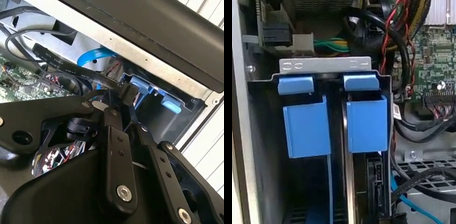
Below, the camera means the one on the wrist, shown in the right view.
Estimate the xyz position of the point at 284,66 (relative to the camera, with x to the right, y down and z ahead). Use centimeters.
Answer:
(-2.8, -2.1, 14.5)

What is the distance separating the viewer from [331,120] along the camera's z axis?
159 mm

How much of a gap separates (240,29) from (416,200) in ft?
0.528

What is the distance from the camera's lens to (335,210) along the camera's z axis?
19.6 centimetres

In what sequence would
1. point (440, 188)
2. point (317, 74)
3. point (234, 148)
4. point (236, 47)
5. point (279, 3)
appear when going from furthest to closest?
point (234, 148) > point (440, 188) > point (279, 3) > point (317, 74) > point (236, 47)

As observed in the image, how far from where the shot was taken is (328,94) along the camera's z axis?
0.155 metres

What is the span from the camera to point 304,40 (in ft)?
0.631

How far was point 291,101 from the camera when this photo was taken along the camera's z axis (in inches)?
5.87

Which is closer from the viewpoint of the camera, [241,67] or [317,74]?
[241,67]

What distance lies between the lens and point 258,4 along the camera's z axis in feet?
0.498

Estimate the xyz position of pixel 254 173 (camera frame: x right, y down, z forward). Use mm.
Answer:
(-40, 27, 133)

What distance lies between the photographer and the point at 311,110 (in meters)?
0.147

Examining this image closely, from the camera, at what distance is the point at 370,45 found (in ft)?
0.770

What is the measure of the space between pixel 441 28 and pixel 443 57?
1.08 inches

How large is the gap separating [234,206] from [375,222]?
20.2 centimetres

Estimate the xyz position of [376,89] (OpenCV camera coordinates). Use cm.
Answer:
(1.6, -1.1, 14.7)

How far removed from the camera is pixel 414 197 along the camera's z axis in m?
0.211

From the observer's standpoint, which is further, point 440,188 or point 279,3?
point 440,188

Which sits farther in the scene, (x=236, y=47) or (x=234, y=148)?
(x=234, y=148)

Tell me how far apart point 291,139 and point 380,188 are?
5.4 centimetres

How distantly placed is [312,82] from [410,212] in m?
0.130

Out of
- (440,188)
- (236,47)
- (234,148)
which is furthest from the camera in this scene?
(234,148)
